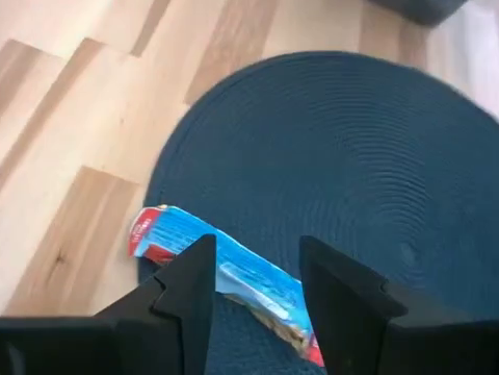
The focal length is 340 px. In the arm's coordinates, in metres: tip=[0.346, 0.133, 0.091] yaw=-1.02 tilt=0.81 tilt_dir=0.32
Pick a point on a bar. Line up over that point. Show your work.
Bar: at (246, 280)
Going straight down, the gripper lands at: (201, 291)
Offset right in the image ≈ 0.021 m
Offset up in the image ≈ 0.004 m
Image right, in the arm's axes = (cos(yaw), sin(yaw)) = (cos(-1.02), sin(-1.02)) = (0.523, -0.852)
Image up, in the arm's axes = (-sin(yaw), cos(yaw)) = (0.852, 0.523)
Move = offset right × image right + offset up × image up = 0.021 × (0.523, -0.852) + 0.004 × (0.852, 0.523) = (0.014, -0.016) m
Target = tip + move = (0.346, 0.133) + (0.014, -0.016) = (0.360, 0.117) m
Length of the move = √(0.014² + (-0.016)²) = 0.021 m
Already lined up (within 0.02 m)? 0.021 ≥ 0.02, so no
